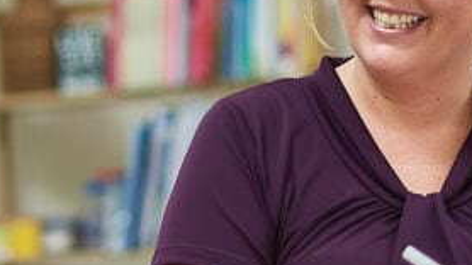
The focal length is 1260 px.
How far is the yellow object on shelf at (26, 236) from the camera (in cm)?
346.5
